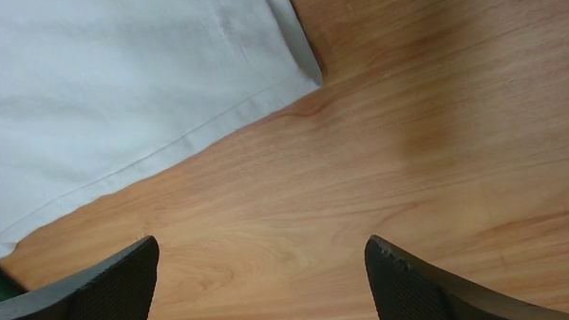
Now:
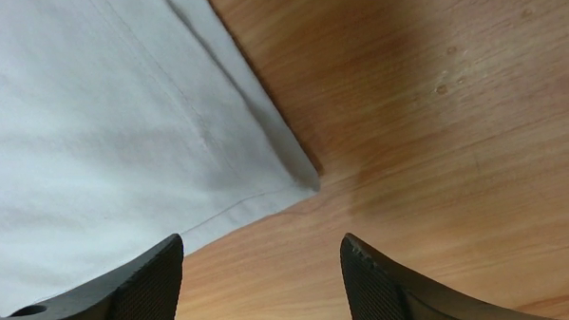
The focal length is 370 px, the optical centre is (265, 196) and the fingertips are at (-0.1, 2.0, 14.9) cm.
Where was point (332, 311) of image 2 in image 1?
[322, 224]
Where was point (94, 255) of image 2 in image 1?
[111, 152]
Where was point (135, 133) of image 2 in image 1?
[164, 24]
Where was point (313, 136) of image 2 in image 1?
[321, 35]
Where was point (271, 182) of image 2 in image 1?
[280, 78]
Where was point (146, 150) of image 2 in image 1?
[172, 40]
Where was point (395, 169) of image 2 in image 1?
[392, 72]
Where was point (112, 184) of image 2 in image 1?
[137, 76]
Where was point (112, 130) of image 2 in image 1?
[144, 21]
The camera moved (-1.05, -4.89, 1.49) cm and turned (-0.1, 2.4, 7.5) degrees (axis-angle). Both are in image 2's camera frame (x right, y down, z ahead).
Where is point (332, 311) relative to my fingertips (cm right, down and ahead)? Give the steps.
In image 1: (322, 224)
Lens distortion: small
Without the rotation = (322, 224) rotated by (0.1, -2.4, -7.5) degrees = (309, 217)
Disparity in y = 217 - 311 = -94 px
Pixels from centre = 217 - 196 = 21 px
Depth = (focal length × move down - pixels from centre × move ahead) / disparity = (370 × (-4.89) - 21 × 1.49) / (-94) = (-1809.3 - 31.29) / (-94) = -1840.59 / (-94) = 19.6 cm
Right of the camera = (x - centre x) × depth / focal length = (332 - 265) × 19.6 / 370 = 3.5 cm
Down from the camera = (y - centre y) × depth / focal length = (311 - 196) × 19.6 / 370 = 6.1 cm
Offset = (right, down, depth) - fingertips = (3.5, 6.1, 19.6) - (-0.1, 2.0, 14.9) = (3.6, 4.1, 4.7) cm
If I closed now, would that point be between the fingertips? no
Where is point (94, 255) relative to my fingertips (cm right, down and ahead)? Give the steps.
In image 1: (111, 152)
Lens distortion: small
Without the rotation = (111, 152) rotated by (0.1, -2.4, -7.5) degrees = (88, 172)
Disparity in y = 172 - 255 = -83 px
Pixels from centre = 172 - 196 = -24 px
Depth = (focal length × move down - pixels from centre × move ahead) / disparity = (370 × (-4.89) - (-24) × 1.49) / (-83) = (-1809.3 - (-35.76)) / (-83) = -1773.54 / (-83) = 21.4 cm
Right of the camera ≈ -10.0 cm
Down from the camera ≈ 3.4 cm
Offset = (right, down, depth) - fingertips = (-10.0, 3.4, 21.4) - (-0.1, 2.0, 14.9) = (-9.9, 1.4, 6.5) cm
If I closed now, would that point be between the fingertips? no
